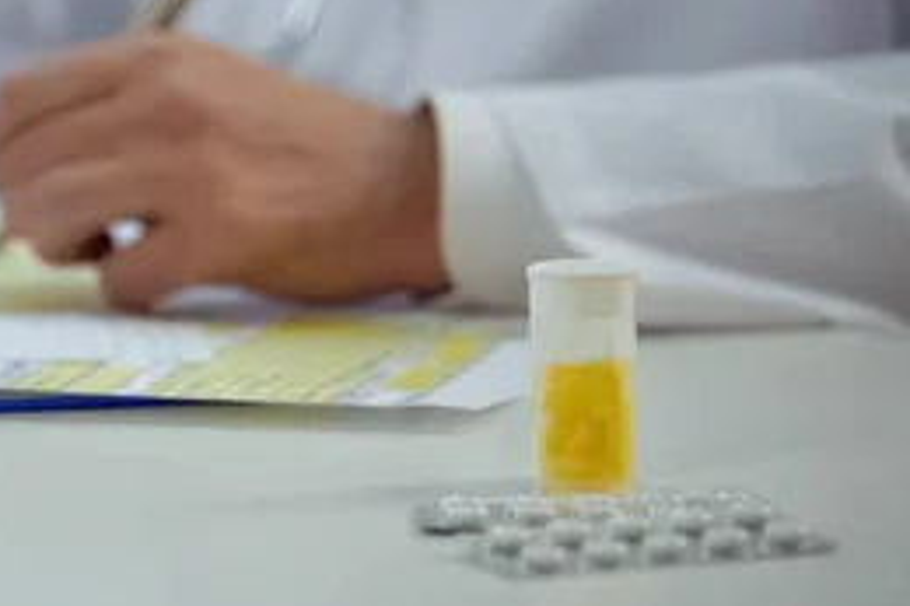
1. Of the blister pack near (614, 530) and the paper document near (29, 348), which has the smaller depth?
The blister pack
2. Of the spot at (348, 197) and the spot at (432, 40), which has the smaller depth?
The spot at (348, 197)
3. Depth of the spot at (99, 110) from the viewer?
Approximately 5.1 ft
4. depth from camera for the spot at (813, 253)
Approximately 5.0 ft
